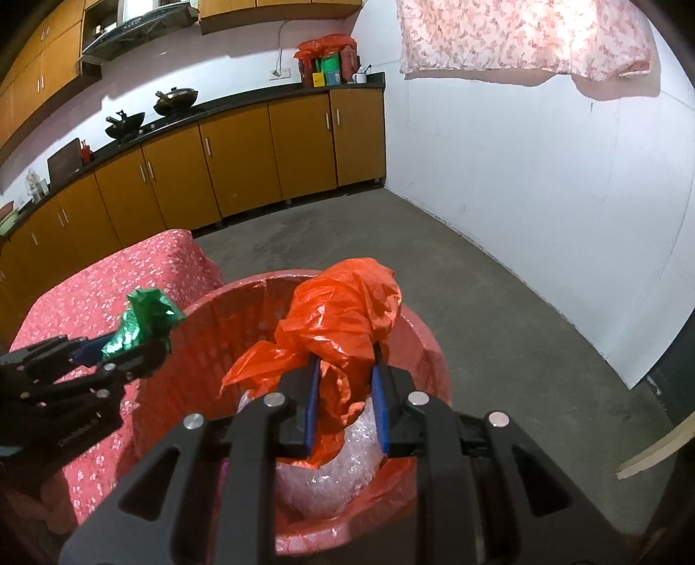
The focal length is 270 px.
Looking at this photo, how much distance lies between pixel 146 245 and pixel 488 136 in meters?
1.22

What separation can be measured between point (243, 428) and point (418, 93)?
157.3 cm

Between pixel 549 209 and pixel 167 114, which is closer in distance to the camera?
pixel 549 209

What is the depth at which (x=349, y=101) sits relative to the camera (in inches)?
54.55

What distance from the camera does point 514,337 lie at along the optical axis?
30.46 inches

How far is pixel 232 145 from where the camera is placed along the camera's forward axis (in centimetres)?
130.1

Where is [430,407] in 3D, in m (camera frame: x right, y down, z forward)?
(0.025, 0.037, 0.070)

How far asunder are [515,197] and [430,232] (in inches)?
20.55

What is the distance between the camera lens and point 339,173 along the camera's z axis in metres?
1.67

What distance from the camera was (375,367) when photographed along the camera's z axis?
98mm

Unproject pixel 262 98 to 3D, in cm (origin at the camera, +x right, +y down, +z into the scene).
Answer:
(-47.9, -106.4, 119.9)

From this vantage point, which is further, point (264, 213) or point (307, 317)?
point (264, 213)

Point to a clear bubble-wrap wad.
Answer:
(325, 469)

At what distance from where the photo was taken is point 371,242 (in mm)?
1302

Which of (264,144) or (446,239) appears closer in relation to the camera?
(446,239)

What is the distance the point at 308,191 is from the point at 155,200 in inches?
39.73

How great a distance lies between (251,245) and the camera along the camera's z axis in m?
1.37

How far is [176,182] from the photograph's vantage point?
1276mm

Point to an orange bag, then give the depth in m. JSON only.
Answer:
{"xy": [343, 317], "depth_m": 0.104}
